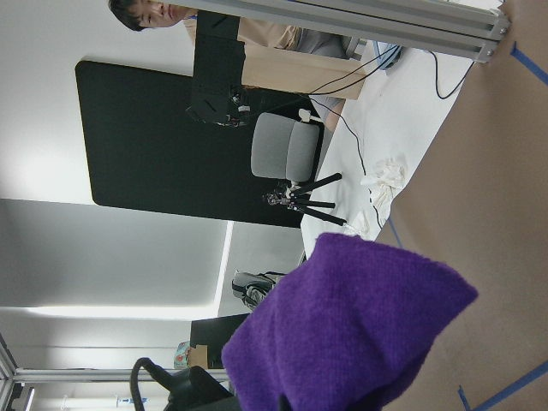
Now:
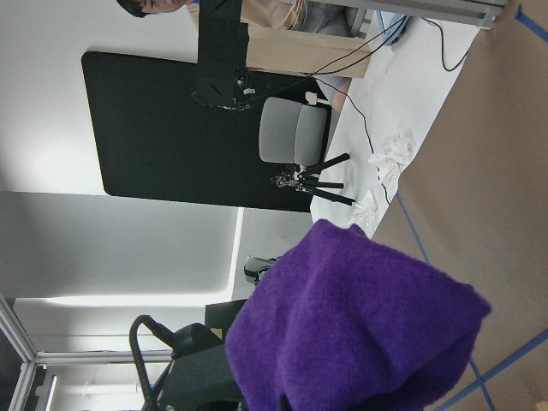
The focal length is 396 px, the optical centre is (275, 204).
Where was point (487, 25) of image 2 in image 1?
[482, 59]
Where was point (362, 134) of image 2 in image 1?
[355, 155]
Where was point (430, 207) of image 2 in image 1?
[422, 234]
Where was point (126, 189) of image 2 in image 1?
[114, 199]
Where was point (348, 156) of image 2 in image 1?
[340, 176]
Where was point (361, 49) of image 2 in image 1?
[356, 72]
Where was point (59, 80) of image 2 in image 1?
[52, 88]
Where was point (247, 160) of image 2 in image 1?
[239, 175]
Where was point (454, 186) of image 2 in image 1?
[446, 215]
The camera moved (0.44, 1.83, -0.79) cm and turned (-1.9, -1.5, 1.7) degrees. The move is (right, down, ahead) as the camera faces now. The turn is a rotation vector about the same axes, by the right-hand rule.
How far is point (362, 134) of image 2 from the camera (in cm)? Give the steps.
In image 1: (355, 155)
Lens distortion: small
With the camera's turn undone = (355, 155) rotated by (1.9, 1.5, -1.7) degrees = (365, 139)
Parallax in y = 139 - 134 = 5 px, too small to triangulate
Depth ~ 131.9 cm
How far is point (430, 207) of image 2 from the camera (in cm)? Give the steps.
In image 1: (422, 234)
Lens distortion: small
With the camera's turn undone = (422, 234) rotated by (1.9, 1.5, -1.7) degrees = (434, 216)
Parallax in y = 216 - 207 = 9 px, too small to triangulate
Depth ~ 73.5 cm
